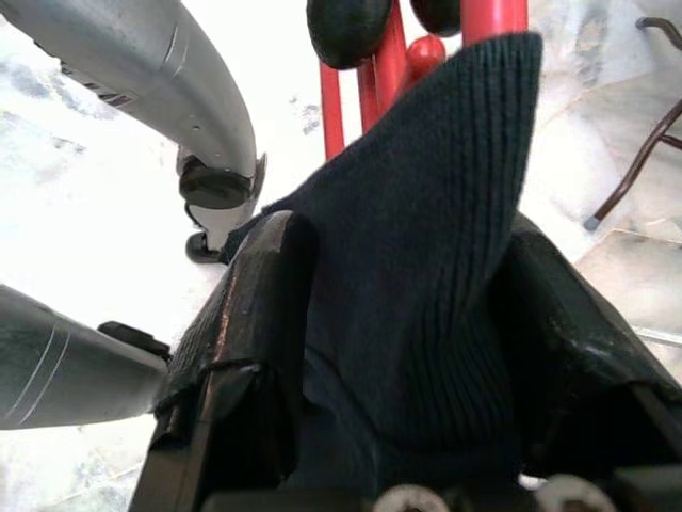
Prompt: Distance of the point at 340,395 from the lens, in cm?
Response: 9.4 cm

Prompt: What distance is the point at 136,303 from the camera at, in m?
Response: 0.767 m

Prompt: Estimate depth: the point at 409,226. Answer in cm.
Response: 6.6 cm

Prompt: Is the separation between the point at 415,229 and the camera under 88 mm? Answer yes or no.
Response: Yes

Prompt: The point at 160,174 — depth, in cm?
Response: 82.8 cm

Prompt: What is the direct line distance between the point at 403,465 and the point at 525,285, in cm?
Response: 3.7 cm

